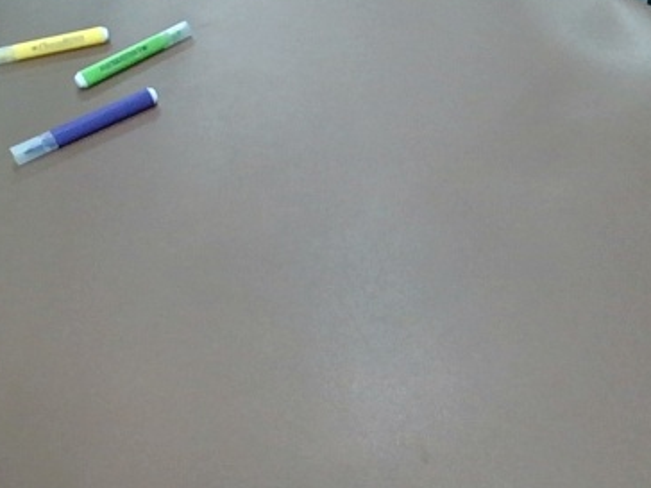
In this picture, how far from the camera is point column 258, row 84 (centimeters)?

I'd estimate 62.7 centimeters.

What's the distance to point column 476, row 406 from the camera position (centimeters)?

34.6 centimeters, roughly.

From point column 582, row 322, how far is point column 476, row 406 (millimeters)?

I'd say 83 millimeters.

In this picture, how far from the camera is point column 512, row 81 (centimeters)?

Approximately 58.6 centimeters.

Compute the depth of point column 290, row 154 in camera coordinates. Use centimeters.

Approximately 53.7 centimeters.

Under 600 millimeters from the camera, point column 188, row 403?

Yes.

